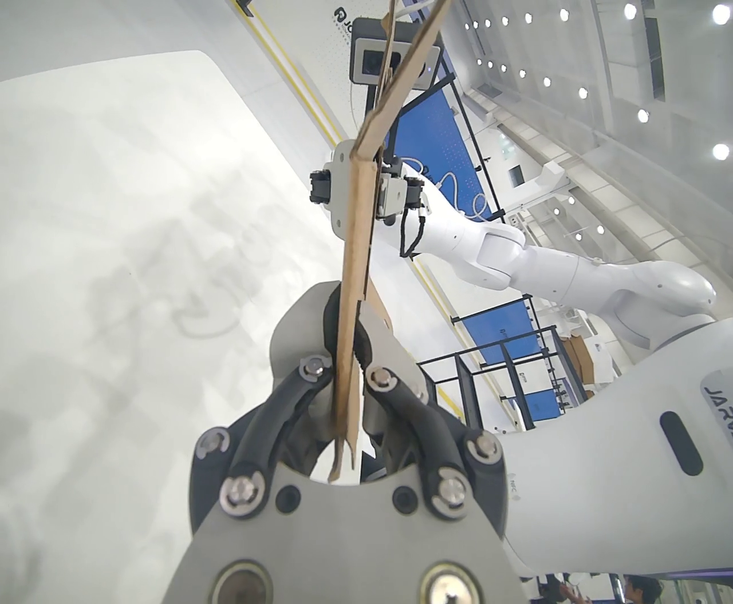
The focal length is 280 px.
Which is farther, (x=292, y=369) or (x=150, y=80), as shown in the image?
(x=150, y=80)

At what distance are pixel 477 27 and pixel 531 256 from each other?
267.39 inches

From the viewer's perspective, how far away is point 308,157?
6.978ft

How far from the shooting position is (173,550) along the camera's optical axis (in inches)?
7.77

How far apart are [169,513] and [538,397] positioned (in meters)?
4.91

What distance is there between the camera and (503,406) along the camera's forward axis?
411.8cm

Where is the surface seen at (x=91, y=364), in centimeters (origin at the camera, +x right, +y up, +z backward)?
(-19.7, -4.4, -19.8)

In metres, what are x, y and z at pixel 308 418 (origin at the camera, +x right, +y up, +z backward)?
(-0.013, -0.035, -0.084)

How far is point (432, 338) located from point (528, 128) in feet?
15.96

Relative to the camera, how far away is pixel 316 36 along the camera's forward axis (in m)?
2.18

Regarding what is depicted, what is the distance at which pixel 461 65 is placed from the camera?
16.652ft

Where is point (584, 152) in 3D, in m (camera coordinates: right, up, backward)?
(3.846, 2.534, -4.228)

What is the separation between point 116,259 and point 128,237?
2.9 centimetres

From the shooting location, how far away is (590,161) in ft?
13.55

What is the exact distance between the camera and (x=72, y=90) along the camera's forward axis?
0.24 meters

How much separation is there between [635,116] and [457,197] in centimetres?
293.9

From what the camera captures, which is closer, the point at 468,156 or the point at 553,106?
the point at 468,156

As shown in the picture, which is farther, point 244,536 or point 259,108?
point 259,108

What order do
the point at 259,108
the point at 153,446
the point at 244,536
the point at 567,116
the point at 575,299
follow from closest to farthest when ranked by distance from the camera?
the point at 244,536
the point at 153,446
the point at 575,299
the point at 259,108
the point at 567,116

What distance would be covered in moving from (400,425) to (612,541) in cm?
45.4

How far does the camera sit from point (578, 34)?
3.25 meters

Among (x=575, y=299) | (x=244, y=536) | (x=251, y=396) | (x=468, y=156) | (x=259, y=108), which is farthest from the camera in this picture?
(x=468, y=156)

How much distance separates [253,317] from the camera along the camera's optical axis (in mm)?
355
